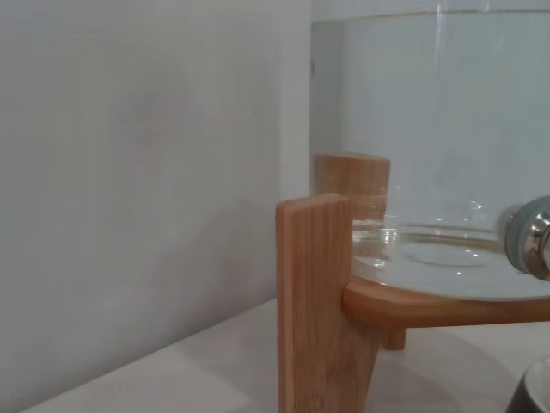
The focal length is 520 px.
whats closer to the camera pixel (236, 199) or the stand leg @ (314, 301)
stand leg @ (314, 301)
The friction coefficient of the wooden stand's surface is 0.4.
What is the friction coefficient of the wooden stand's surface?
It is 0.4.
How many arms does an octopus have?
An octopus has eight arms.
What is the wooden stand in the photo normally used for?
It is normally used to hold a container raised above the surface beneath it.
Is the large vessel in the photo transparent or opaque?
It is transparent.
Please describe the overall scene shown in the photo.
A large clear vessel rests on a wooden stand with upright legs, placed on a white surface beside a pale wall. A round metallic fitting is attached to the vessel at the right edge. Part of a dark object with a light rim is visible in the lower right corner.
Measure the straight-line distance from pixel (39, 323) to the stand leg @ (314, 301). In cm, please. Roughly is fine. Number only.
19
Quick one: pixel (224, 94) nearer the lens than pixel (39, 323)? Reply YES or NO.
NO.
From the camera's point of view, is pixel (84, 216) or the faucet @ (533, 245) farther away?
pixel (84, 216)
